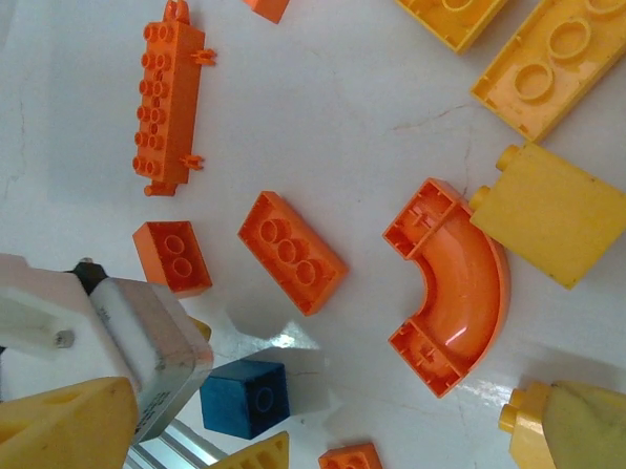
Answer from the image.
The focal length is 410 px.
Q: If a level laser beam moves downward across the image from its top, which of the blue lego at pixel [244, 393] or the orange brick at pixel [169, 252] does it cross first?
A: The orange brick
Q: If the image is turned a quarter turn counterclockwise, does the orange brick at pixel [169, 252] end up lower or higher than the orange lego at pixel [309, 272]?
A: Lower
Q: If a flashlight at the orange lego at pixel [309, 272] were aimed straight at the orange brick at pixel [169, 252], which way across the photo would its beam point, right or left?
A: Left
